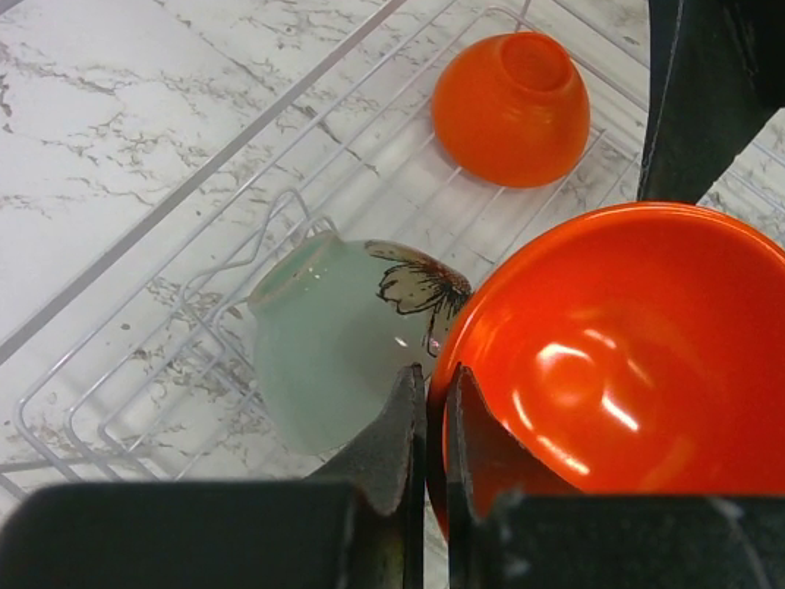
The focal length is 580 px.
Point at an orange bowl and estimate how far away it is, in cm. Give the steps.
Pixel: (511, 112)
Endpoints: (432, 109), (589, 109)
Span in the image = 589 - 432 = 157 px
Physical span ≈ 10.2 cm
Distance = focal length * physical span / span in the image = 580 * 10.2 / 157 = 37.7 cm
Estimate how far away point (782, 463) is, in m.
0.160
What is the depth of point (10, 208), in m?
0.358
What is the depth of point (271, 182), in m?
0.389
